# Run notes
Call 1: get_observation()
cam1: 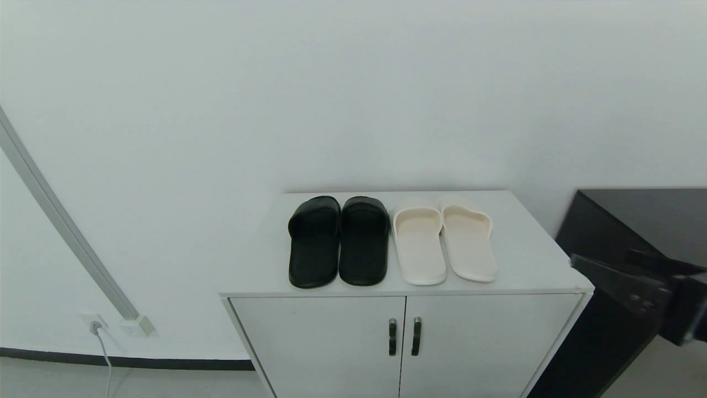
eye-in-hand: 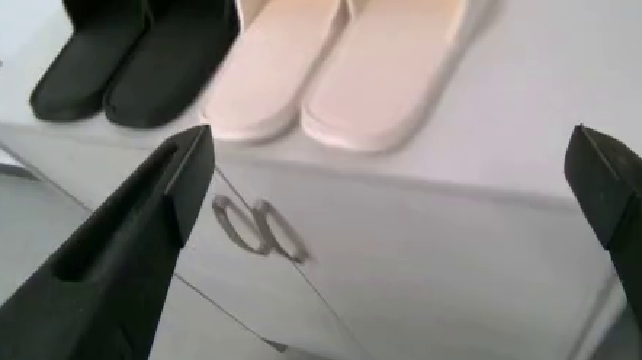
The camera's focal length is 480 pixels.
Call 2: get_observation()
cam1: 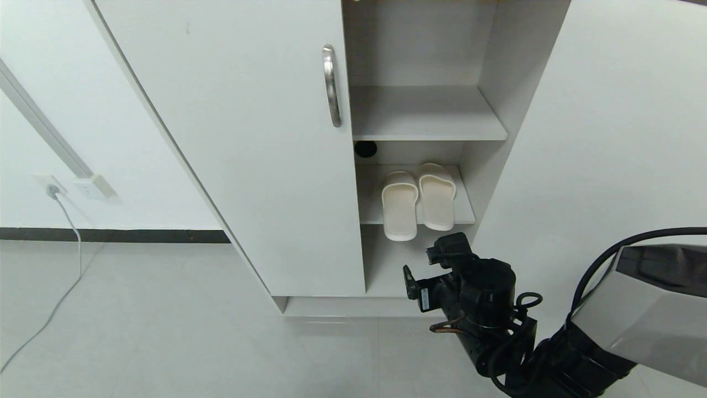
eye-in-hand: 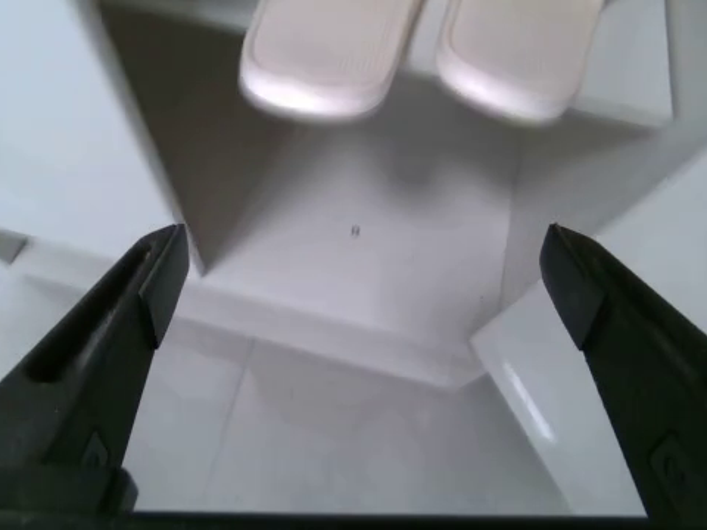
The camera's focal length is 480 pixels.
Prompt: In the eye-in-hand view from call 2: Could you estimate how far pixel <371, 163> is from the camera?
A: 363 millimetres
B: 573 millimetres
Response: A: 363 millimetres

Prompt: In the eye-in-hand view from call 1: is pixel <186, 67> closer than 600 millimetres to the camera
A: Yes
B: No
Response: A: Yes

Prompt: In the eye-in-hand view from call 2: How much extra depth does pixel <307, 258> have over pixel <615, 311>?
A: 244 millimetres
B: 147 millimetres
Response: A: 244 millimetres

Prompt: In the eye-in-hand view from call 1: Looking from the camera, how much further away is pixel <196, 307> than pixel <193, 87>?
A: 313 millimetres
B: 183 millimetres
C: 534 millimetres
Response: C: 534 millimetres

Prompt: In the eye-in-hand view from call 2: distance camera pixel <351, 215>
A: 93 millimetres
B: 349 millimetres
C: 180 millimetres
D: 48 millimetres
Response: B: 349 millimetres

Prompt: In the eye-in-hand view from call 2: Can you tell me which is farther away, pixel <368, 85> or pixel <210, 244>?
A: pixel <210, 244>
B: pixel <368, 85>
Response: A: pixel <210, 244>

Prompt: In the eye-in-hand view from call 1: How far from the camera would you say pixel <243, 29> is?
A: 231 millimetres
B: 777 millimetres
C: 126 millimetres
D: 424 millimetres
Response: D: 424 millimetres

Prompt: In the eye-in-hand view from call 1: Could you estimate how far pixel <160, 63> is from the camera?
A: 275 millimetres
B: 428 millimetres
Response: B: 428 millimetres

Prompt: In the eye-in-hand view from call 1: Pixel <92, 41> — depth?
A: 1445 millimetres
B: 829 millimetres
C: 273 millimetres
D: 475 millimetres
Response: D: 475 millimetres

